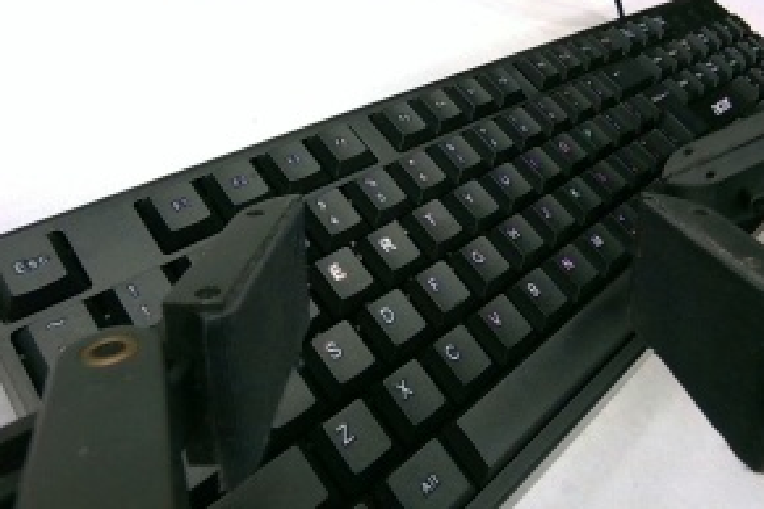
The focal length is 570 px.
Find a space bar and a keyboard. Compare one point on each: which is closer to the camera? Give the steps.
Space bar: at (508, 415), depth ≈ 15.6 cm
Keyboard: at (468, 182), depth ≈ 21.0 cm
Comparison: 15.6 < 21.0
Answer: space bar
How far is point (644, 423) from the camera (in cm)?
18.9
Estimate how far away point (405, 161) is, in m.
0.199
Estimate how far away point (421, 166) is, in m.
0.199
